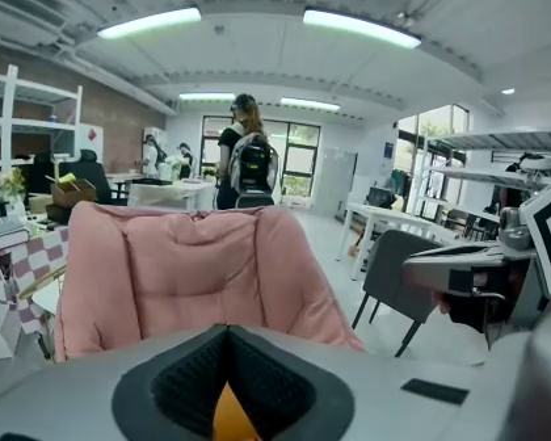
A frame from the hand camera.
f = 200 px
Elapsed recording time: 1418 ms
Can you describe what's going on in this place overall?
This is a bright indoor workspace with long ceiling lights, white tables, chairs and metal shelving. A person with long hair and a backpack stands in the middle with their back to the camera, and other people are farther back on the left. Part of a gripper fills the bottom of the view.

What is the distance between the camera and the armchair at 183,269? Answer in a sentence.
The photo places the armchair at 183,269 at a depth of 0.43 meters.

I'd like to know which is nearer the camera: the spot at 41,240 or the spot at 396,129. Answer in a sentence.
Looking at the spot at 41,240 and the spot at 396,129, what sits nearer the lens is the spot at 41,240.

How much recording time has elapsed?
The elapsed recording time is 1418 ms.

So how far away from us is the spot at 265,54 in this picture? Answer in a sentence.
The camera is separated from the spot at 265,54 by 2.70 meters.

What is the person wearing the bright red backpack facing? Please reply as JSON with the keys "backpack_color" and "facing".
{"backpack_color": "black and grey, not bright red", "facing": "away from the camera, toward the back of the room"}

